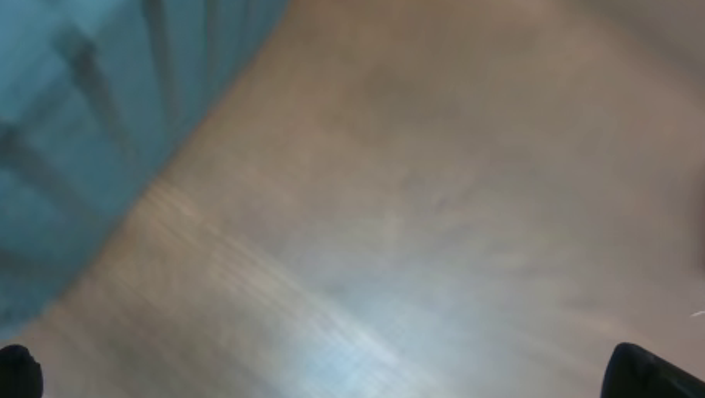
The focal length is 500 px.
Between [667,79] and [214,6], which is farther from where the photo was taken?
[667,79]

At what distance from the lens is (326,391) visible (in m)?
0.358

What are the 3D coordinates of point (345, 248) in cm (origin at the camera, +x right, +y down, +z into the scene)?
(-0.6, 3.8, 38.9)

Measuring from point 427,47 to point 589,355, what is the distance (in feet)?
0.947

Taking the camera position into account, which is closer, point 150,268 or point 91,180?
point 91,180

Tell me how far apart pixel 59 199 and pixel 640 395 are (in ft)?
0.734

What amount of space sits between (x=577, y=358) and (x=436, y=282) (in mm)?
127

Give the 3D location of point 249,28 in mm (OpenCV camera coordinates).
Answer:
(-70, -114, 332)

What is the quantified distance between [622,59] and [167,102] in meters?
0.433

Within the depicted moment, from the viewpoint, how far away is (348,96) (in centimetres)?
42.5

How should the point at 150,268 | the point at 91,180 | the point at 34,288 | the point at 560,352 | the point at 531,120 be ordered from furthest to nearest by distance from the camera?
the point at 531,120, the point at 560,352, the point at 150,268, the point at 34,288, the point at 91,180

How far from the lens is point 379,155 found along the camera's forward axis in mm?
416

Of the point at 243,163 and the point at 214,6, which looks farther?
the point at 243,163

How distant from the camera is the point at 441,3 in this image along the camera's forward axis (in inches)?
18.57

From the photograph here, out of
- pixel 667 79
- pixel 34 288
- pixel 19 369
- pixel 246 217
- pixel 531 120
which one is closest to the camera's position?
pixel 19 369

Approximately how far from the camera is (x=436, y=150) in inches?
16.90

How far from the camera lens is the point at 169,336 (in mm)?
343

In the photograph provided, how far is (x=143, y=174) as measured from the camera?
315mm

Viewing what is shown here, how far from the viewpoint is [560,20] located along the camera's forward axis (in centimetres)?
49.7

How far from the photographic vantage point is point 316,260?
1.250 ft

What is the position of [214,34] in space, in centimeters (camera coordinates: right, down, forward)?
(-7.7, -9.1, 27.2)

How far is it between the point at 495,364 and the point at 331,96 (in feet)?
0.814

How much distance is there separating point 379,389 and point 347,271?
0.288 feet
